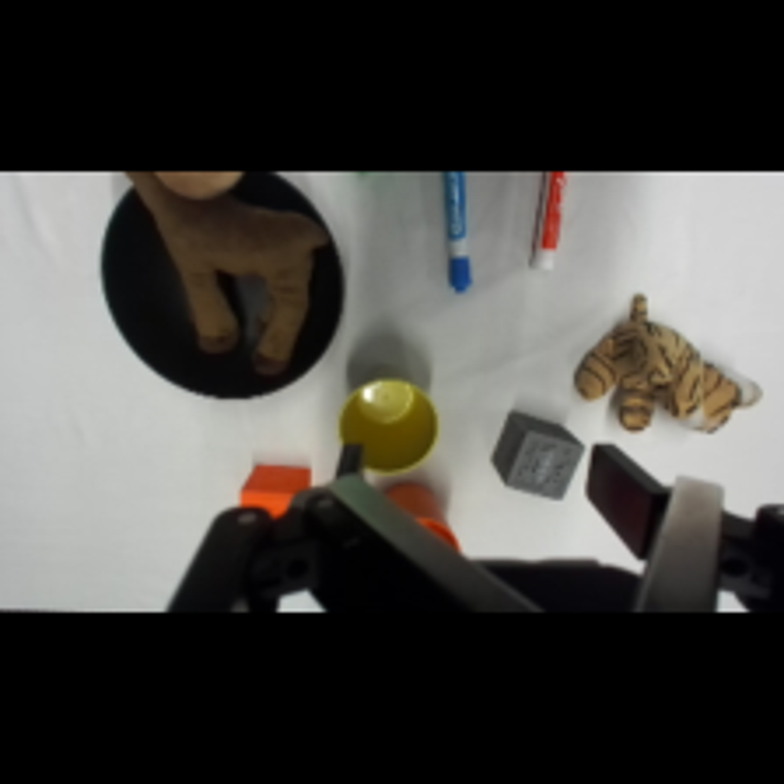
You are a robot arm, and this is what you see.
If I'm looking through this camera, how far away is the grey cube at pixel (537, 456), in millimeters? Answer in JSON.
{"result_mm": 378}
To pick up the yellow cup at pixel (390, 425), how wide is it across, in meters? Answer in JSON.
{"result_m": 0.085}
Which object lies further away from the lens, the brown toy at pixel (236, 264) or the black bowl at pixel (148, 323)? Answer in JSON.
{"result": "black bowl"}
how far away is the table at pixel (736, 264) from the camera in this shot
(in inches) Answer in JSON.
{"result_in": 15.2}
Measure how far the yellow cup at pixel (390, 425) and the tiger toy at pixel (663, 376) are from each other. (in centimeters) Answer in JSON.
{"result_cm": 24.7}
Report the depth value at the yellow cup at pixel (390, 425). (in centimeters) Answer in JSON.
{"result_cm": 40.9}
